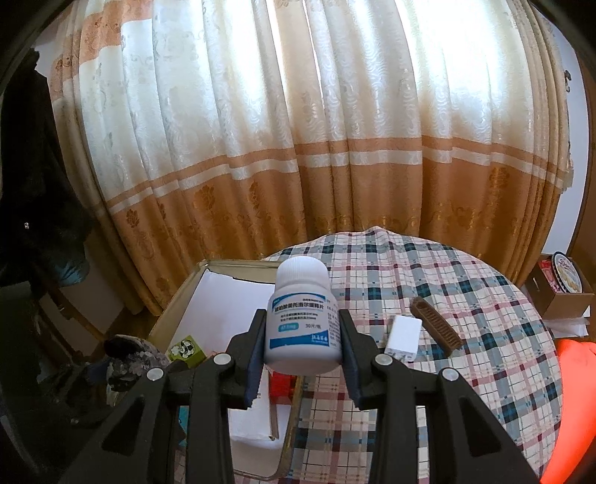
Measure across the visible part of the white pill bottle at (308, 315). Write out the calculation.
Physical size ≈ 3.2 cm
Edge pixels: (266, 315), (337, 315)
Size in pixels = 337 − 266 = 71 px
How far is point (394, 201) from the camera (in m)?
0.546
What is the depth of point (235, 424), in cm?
16.6
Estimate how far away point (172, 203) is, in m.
0.690
